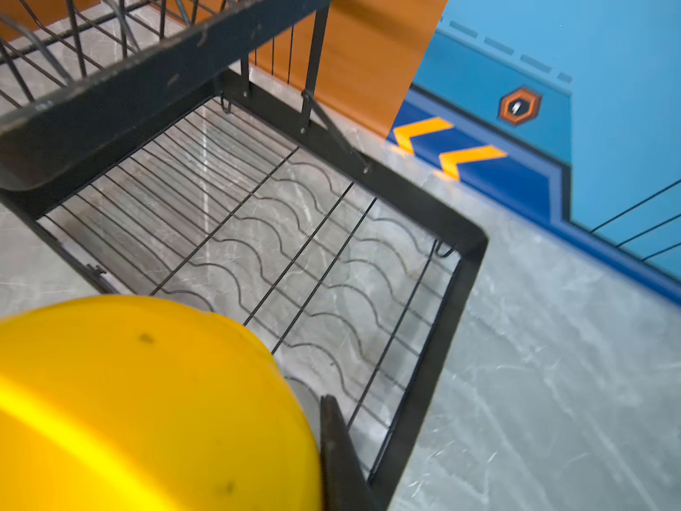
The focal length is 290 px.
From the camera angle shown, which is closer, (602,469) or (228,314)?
(228,314)

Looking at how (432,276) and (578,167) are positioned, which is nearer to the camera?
(432,276)

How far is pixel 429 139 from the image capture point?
467 millimetres

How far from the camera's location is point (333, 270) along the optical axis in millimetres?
332

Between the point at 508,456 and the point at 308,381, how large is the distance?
20.8cm

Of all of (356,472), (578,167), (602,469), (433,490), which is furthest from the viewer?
(578,167)

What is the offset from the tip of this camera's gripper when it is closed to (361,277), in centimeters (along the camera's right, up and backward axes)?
(3.5, 2.5, -24.4)

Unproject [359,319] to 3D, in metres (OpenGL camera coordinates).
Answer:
(0.017, -0.064, -0.318)

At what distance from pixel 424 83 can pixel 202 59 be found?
15.18 inches

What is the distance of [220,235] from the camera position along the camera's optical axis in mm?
323

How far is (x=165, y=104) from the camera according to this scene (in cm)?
9.4

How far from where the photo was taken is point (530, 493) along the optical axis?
0.983 feet

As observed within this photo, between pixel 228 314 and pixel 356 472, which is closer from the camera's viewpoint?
pixel 356 472

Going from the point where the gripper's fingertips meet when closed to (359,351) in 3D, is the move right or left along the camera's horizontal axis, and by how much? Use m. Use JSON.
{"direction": "right", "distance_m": 0.030}

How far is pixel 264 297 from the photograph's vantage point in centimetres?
29.9

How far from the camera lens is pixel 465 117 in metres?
0.421

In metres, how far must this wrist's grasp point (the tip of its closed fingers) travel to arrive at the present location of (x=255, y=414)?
0.044

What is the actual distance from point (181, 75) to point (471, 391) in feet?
1.178

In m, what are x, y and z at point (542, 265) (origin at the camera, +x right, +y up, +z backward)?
(0.270, -0.013, -0.427)

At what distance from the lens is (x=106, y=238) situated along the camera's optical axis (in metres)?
0.292

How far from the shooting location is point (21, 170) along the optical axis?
6.8 cm

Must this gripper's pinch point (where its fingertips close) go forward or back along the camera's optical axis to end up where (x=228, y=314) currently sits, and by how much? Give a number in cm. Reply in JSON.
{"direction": "forward", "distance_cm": 19.3}

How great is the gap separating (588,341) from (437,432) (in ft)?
0.759

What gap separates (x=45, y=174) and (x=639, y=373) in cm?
55.7

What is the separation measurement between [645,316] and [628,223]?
0.115 m

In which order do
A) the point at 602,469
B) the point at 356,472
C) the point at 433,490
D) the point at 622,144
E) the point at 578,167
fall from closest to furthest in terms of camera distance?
the point at 356,472 → the point at 433,490 → the point at 602,469 → the point at 622,144 → the point at 578,167

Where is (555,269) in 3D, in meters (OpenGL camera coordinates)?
(0.287, -0.017, -0.430)
